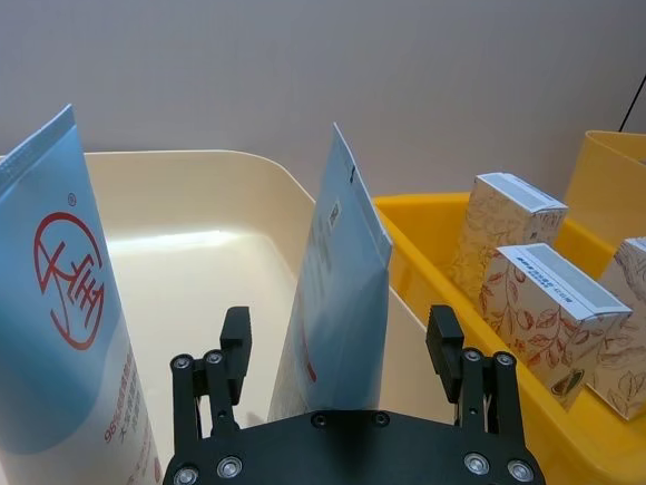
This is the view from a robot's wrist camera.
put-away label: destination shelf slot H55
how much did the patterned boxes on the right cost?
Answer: i can't tell the price from a photo.
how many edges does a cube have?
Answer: 12 edges
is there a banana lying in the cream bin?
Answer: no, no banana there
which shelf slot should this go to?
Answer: slot H55
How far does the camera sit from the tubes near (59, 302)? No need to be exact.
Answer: 11 centimetres
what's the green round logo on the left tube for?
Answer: the round logo is red, not green
